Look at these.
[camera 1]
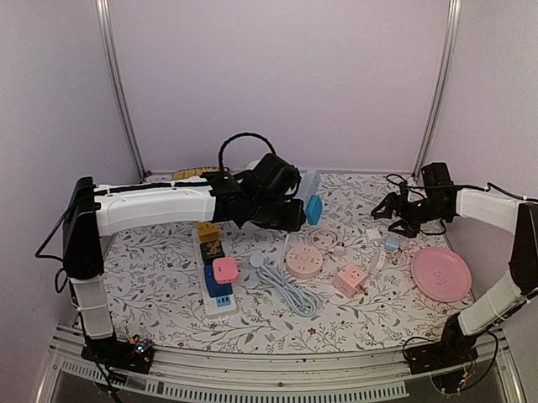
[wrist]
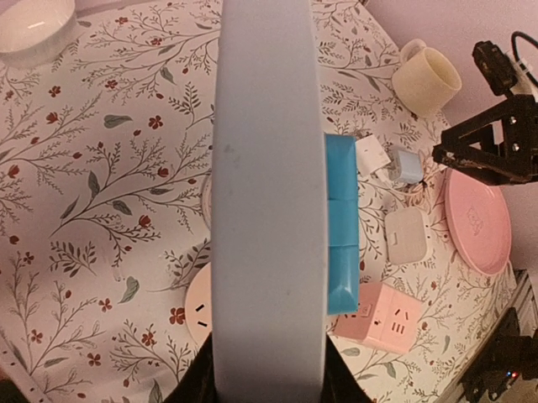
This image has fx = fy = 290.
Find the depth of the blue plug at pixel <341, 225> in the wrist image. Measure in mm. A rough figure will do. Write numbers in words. eighty-five millimetres
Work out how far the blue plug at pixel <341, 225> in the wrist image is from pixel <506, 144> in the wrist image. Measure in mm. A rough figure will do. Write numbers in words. one hundred eighty-nine millimetres
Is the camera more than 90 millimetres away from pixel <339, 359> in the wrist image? no
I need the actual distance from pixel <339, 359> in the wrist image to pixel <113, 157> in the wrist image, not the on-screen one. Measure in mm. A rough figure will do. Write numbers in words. two hundred seventy-seven millimetres
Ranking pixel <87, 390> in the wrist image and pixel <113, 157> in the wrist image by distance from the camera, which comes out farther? pixel <113, 157> in the wrist image
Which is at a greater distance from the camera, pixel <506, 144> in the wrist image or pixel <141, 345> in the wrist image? pixel <141, 345> in the wrist image
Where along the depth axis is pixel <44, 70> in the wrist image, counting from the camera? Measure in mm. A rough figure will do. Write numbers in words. two hundred sixty-four millimetres
